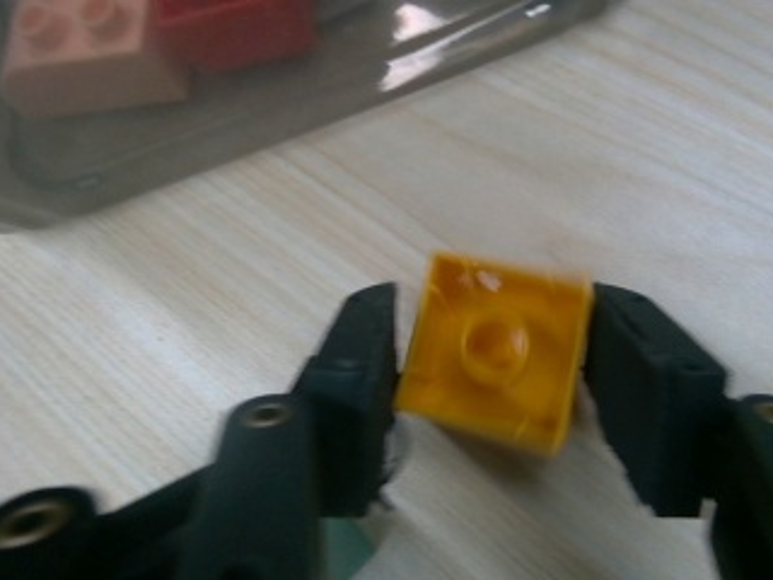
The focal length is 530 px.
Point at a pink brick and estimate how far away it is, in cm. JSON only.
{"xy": [88, 66], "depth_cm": 12.7}
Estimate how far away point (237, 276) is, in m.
0.133
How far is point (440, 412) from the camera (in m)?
0.096
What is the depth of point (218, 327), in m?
0.131
